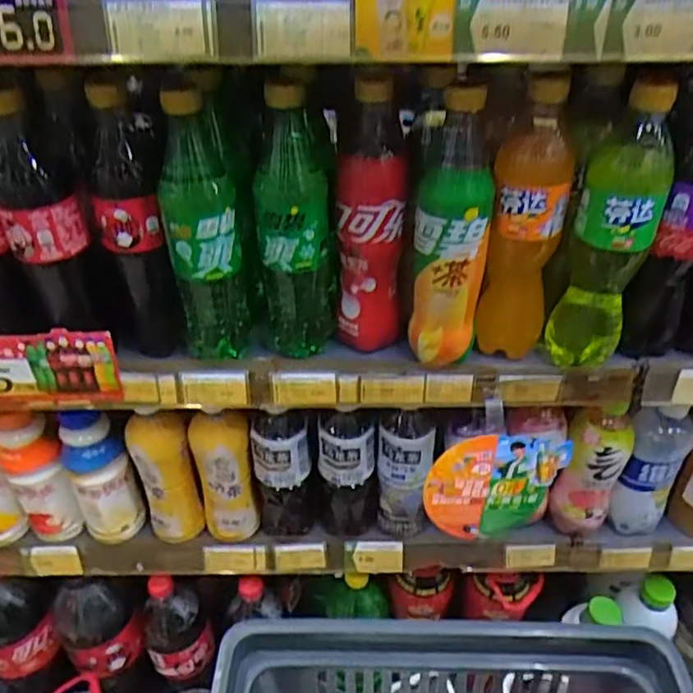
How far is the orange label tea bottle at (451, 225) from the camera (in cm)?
51.9
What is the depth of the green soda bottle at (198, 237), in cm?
52.4
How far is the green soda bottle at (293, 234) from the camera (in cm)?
53.3
